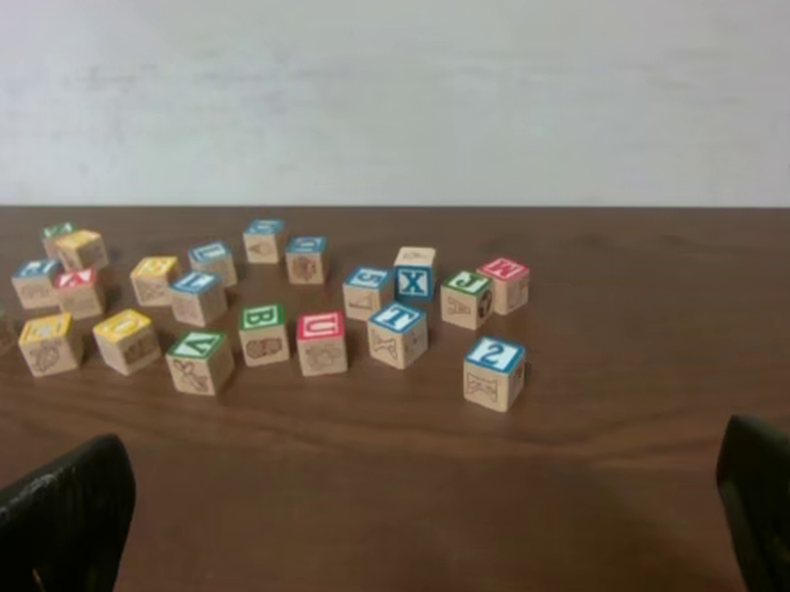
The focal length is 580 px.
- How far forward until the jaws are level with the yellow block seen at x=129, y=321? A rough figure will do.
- 0.28 metres
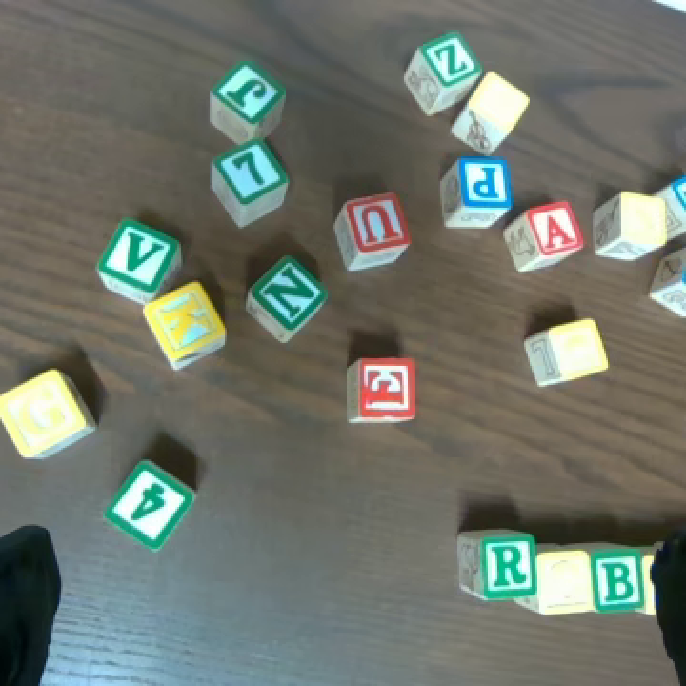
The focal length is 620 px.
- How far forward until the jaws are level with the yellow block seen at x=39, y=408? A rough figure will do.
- 0.16 metres
